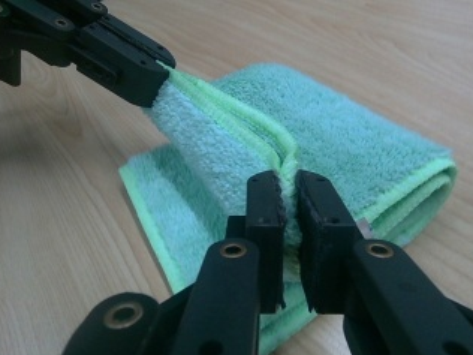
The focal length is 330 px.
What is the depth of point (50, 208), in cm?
18.6
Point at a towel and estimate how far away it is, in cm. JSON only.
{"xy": [262, 120], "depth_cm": 12.9}
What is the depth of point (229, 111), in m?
0.141
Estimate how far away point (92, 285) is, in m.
0.149
